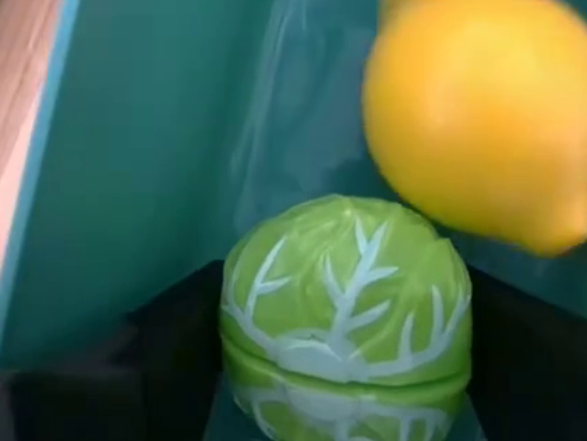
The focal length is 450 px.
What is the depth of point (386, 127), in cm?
9.1
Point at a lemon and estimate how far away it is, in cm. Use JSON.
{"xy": [490, 108], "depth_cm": 7.9}
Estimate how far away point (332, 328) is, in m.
0.072
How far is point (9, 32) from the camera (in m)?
0.132
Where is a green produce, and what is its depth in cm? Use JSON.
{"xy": [346, 297], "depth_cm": 7.2}
